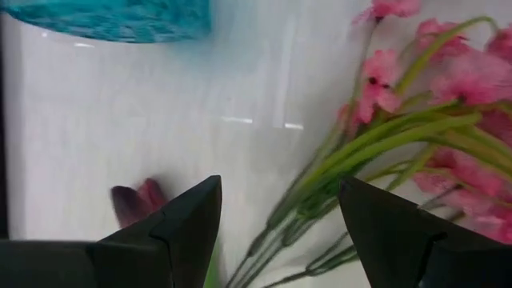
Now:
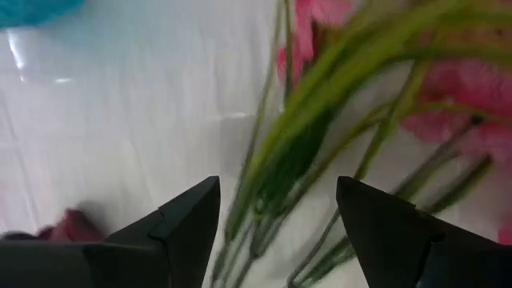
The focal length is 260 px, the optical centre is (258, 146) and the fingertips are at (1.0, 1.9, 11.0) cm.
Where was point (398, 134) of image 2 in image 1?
[407, 182]
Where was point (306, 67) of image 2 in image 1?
[360, 127]
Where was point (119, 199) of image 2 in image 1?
[191, 177]
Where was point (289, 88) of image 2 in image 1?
[344, 136]
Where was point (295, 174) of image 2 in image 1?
[331, 194]
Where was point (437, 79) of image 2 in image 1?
[442, 155]
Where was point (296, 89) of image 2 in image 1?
[349, 141]
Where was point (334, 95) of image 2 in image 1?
[375, 152]
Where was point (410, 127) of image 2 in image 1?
[415, 180]
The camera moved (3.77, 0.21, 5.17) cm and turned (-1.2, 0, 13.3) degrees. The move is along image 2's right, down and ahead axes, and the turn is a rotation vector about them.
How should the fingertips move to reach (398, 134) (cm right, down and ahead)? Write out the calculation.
Match in image 1: (407, 182)
Lens distortion: small, but the point shifts too little to triangulate reliably
Depth ≈ 11.3 cm
Right of the camera = (x − centre x) × depth ÷ focal length = (398 − 258) × 11.3 ÷ 260 = 6.1 cm
Down from the camera = (y − centre y) × depth ÷ focal length = (134 − 146) × 11.3 ÷ 260 = -0.5 cm
Offset = (right, down, depth) − fingertips = (6.1, -0.5, 11.3) − (1.0, 1.9, 11.0) = (5.1, -2.4, 0.3) cm
Between the fingers? no
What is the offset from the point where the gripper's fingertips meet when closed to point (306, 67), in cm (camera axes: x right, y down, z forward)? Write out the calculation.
Match in image 1: (360, 127)
Lens distortion: small
Without the rotation = (360, 127) rotated by (1.2, 0, -13.3) degrees = (353, 99)
Parallax in x = 353 − 306 = 47 px
Pixels from centre = 353 − 258 = 95 px
Depth = (focal length × move right − pixels from centre × move ahead) ÷ parallax = (260 × 3.77 − 95 × 5.17) ÷ 47 = (980.2 − 491.15) ÷ 47 = 489.05 ÷ 47 = 10.4 cm
Right of the camera = (x − centre x) × depth ÷ focal length = (306 − 258) × 10.4 ÷ 260 = 1.9 cm
Down from the camera = (y − centre y) × depth ÷ focal length = (67 − 146) × 10.4 ÷ 260 = -3.2 cm
Offset = (right, down, depth) − fingertips = (1.9, -3.2, 10.4) − (1.0, 1.9, 11.0) = (0.9, -5.1, -0.6) cm
Between the fingers? no
